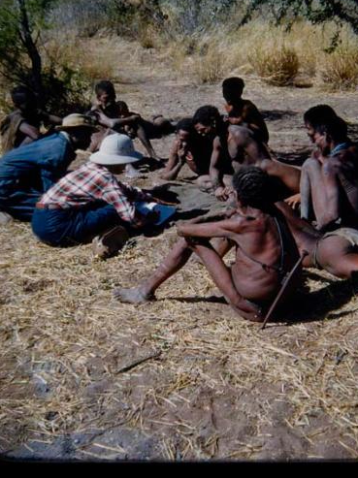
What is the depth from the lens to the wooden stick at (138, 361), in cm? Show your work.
Opposite edges: (115, 373), (161, 353)
True size across the view ≈ 33.5 cm
Apparent size = √((161 − 115)² + (373 − 353)²) = 50 px
Focal length ≈ 530 px
Depth = focal length × true size ÷ apparent size = 530 × 33.5 ÷ 50 = 355.1 cm
